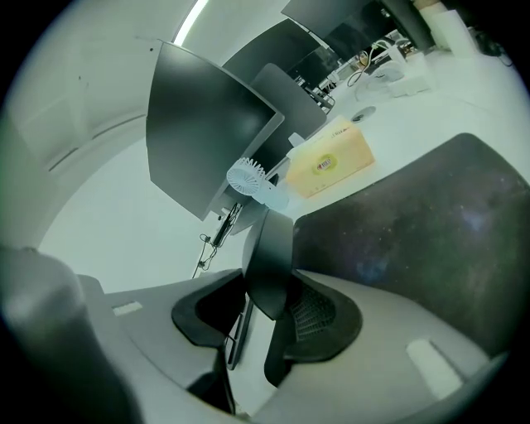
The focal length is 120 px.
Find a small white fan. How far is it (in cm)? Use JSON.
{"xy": [245, 175], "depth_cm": 21.2}
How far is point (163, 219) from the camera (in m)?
1.266
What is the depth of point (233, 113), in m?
0.187
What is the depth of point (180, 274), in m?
1.199
